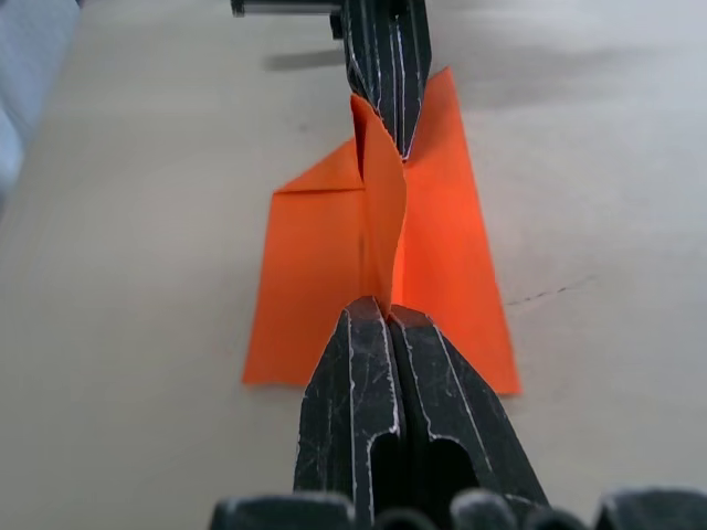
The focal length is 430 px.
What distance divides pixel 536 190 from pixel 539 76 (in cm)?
6.2

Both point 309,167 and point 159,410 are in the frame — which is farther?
point 309,167

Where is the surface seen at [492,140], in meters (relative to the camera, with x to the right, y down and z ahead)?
(0.049, -0.044, 0.156)

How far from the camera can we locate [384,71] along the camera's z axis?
0.535ft

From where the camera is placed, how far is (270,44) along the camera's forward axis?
0.195 m

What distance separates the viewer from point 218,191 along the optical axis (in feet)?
0.489

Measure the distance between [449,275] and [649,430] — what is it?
2.41 inches

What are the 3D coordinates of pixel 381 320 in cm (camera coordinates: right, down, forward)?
(0.5, 1.1, 8.1)

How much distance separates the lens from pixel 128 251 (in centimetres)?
13.6

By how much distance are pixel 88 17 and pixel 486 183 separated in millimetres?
212

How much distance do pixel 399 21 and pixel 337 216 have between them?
8.5cm

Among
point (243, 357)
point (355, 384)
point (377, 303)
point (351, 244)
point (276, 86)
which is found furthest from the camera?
point (276, 86)

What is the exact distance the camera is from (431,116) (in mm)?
163

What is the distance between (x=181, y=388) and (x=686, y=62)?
8.79 inches

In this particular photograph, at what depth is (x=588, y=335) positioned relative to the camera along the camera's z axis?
4.53 inches

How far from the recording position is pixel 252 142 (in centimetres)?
16.2

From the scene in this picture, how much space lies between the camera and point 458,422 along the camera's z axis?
0.199 feet

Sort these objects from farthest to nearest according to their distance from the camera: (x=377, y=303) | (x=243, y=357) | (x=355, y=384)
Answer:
(x=243, y=357)
(x=377, y=303)
(x=355, y=384)

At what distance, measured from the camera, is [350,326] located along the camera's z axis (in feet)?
0.258

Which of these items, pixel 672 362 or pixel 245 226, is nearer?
pixel 672 362

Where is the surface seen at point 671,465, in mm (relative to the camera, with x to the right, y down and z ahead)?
(72, 46, 98)

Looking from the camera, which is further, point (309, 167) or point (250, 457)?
point (309, 167)
